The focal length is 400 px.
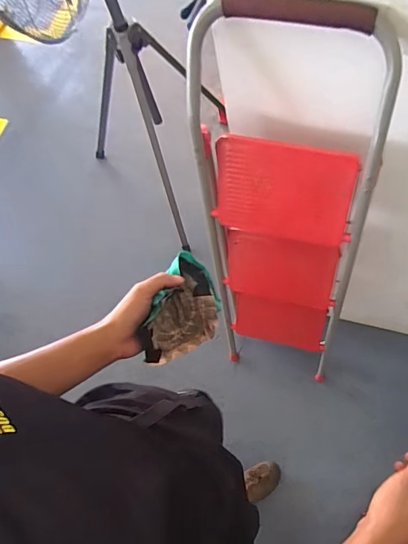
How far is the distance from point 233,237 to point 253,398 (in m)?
0.693

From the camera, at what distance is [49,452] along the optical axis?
0.986 ft

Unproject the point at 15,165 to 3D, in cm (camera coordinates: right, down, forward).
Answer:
(-88.6, -46.2, 229.6)

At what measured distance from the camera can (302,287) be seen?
3.603 feet

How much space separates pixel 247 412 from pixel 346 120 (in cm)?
104.5

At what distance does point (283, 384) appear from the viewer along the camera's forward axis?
146.0 centimetres

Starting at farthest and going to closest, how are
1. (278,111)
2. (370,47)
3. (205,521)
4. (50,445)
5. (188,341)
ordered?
(278,111), (370,47), (188,341), (205,521), (50,445)

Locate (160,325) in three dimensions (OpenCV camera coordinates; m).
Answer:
(-0.059, 0.088, 0.604)

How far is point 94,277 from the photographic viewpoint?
82.05 inches

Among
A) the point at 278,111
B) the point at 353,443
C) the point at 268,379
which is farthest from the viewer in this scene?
the point at 268,379

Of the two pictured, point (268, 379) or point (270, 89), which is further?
point (268, 379)

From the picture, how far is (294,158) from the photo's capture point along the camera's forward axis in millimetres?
867

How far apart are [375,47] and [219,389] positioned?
1187 mm

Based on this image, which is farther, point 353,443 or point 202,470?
point 353,443

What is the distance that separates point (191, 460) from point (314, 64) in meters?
0.706

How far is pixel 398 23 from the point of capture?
67.9 cm

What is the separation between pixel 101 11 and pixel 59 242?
116.6 cm

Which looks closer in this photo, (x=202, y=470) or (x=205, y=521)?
(x=205, y=521)

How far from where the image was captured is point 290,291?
1.119 metres

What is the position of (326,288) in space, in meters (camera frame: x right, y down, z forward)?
(0.340, 0.057, 1.066)

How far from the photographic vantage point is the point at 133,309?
55.4cm

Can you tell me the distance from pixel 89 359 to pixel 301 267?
68.9 cm

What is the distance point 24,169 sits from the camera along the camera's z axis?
227.6cm
